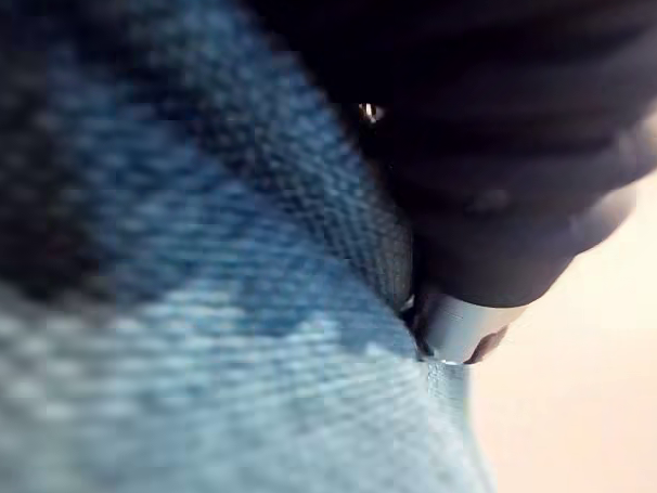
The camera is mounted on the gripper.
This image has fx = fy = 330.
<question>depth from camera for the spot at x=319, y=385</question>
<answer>6.7 cm.</answer>
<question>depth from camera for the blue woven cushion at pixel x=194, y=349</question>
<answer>5.0 cm.</answer>
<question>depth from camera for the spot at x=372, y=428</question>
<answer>7.1 cm.</answer>
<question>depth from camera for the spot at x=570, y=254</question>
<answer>8.2 cm.</answer>
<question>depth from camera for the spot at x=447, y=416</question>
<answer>9.1 cm.</answer>
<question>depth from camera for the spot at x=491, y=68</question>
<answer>5.7 cm.</answer>
